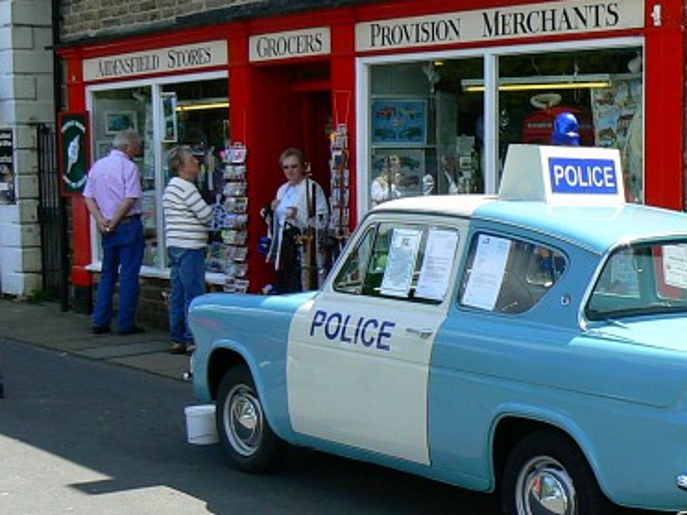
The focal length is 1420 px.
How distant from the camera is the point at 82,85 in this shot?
1691cm

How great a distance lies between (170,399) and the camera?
11.0 metres

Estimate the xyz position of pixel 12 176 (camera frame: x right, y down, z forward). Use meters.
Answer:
(-4.15, -1.02, 18.00)

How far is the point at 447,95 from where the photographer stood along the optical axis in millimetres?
11950

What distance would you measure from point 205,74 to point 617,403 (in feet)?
31.2

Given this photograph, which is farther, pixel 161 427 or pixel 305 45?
pixel 305 45

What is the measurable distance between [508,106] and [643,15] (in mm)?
1646

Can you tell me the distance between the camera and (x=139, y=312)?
51.7ft

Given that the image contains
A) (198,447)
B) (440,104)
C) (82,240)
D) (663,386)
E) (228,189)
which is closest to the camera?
(663,386)

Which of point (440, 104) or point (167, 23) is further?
point (167, 23)

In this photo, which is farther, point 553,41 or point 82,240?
point 82,240

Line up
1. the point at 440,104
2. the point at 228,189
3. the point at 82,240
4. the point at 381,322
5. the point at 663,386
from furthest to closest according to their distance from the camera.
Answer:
1. the point at 82,240
2. the point at 228,189
3. the point at 440,104
4. the point at 381,322
5. the point at 663,386

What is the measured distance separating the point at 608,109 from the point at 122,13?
7.31 metres

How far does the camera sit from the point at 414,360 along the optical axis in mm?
6972

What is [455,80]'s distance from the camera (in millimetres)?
11808

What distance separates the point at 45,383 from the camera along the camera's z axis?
11942 millimetres

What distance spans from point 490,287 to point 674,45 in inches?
143

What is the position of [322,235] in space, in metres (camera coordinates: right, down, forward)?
(-0.19, -0.20, 12.97)

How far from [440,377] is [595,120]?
14.0 feet

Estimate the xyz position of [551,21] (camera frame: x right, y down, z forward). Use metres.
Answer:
(1.55, -1.77, 10.58)

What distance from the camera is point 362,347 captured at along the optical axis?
7.29m

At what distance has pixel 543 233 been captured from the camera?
667 cm

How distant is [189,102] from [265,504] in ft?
26.8
